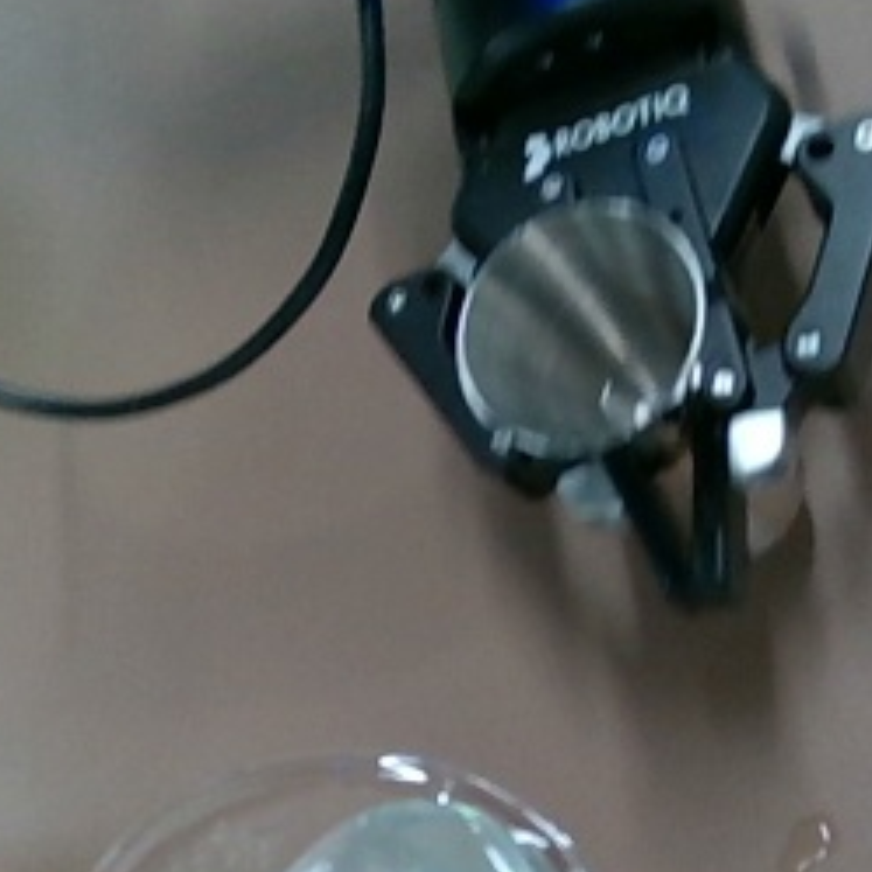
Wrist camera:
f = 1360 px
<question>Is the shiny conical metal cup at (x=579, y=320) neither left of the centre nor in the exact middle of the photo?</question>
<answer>yes</answer>
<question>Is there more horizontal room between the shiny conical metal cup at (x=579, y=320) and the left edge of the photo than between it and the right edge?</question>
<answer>yes</answer>
